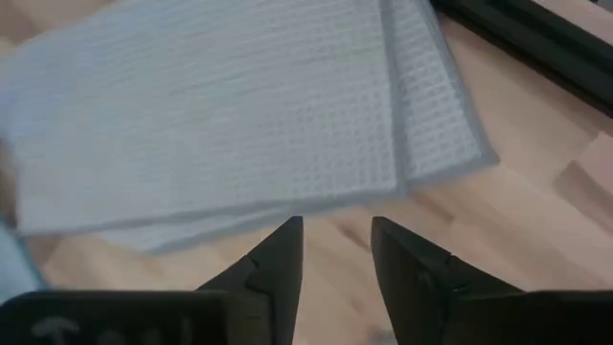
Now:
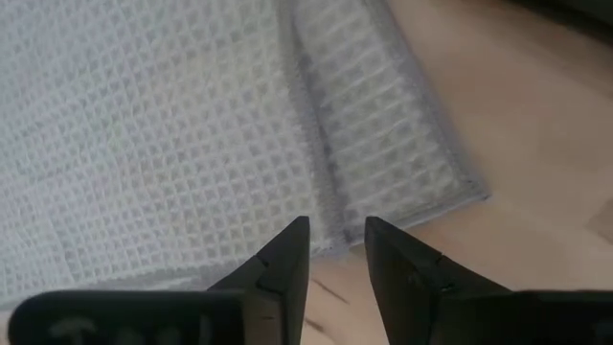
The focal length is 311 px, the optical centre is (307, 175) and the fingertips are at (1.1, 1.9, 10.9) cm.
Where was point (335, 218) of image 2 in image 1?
[401, 170]
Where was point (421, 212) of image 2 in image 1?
[456, 170]
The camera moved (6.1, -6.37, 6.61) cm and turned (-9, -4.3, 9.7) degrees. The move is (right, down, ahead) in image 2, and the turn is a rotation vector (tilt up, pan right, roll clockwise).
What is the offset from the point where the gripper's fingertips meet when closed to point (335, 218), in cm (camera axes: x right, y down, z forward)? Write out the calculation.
In image 1: (401, 170)
Lens distortion: small
Corrected for the turn = (401, 170) rotated by (9, 4.3, -9.7) degrees = (423, 101)
Parallax in y = 101 - 218 = -117 px
Pixels from centre = 101 - 175 = -74 px
Depth = (focal length × move down - pixels from centre × move ahead) / parallax = (311 × (-6.37) - (-74) × 6.61) / (-117) = (-1981.07 - (-489.14)) / (-117) = -1491.93 / (-117) = 12.8 cm
Right of the camera = (x - centre x) × depth / focal length = (335 - 307) × 12.8 / 311 = 1.2 cm
Down from the camera = (y - centre y) × depth / focal length = (218 - 175) × 12.8 / 311 = 1.8 cm
From the fingertips = (right, down, depth) - fingertips = (1.2, 1.8, 12.8) - (1.1, 1.9, 10.9) = (0.1, -0.1, 1.9) cm
Is that point where the fingertips would close? no
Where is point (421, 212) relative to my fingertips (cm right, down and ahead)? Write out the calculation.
In image 1: (456, 170)
Lens distortion: small
Corrected for the turn = (456, 170) rotated by (9, 4.3, -9.7) degrees = (482, 91)
Parallax in y = 91 - 212 = -121 px
Pixels from centre = 91 - 175 = -84 px
Depth = (focal length × move down - pixels from centre × move ahead) / parallax = (311 × (-6.37) - (-84) × 6.61) / (-121) = (-1981.07 - (-555.24)) / (-121) = -1425.83 / (-121) = 11.8 cm
Right of the camera = (x - centre x) × depth / focal length = (421 - 307) × 11.8 / 311 = 4.3 cm
Down from the camera = (y - centre y) × depth / focal length = (212 - 175) × 11.8 / 311 = 1.4 cm
From the fingertips = (right, down, depth) - fingertips = (4.3, 1.4, 11.8) - (1.1, 1.9, 10.9) = (3.2, -0.5, 0.9) cm
Is that point where the fingertips would close? maybe
